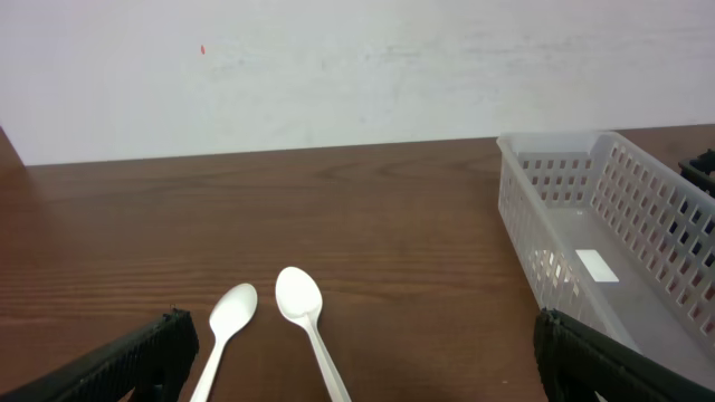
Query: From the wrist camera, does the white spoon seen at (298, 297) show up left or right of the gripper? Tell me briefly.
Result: Left, as far as I can tell.
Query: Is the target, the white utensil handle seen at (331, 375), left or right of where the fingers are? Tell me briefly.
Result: Going by the photo, left.
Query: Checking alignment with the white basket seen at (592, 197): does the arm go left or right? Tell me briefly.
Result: The white basket? right.
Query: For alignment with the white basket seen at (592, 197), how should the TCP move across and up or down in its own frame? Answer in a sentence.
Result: In the gripper's own frame, pointing the fingers straight at the white basket seen at (592, 197) calls for a shift of 269 mm right and 107 mm down.
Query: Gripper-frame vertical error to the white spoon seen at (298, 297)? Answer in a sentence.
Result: For the arm to point straight at the white spoon seen at (298, 297), its up/down shift in the gripper's frame is 145 mm down.
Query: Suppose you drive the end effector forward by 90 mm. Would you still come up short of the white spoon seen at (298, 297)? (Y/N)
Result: Y
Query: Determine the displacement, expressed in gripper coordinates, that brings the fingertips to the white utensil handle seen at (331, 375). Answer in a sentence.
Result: It's 21 mm left, 156 mm down and 109 mm forward.
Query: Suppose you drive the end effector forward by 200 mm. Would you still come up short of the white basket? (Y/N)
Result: Y
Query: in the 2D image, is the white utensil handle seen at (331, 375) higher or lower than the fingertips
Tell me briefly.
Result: The white utensil handle seen at (331, 375) is lower in the 2D image.
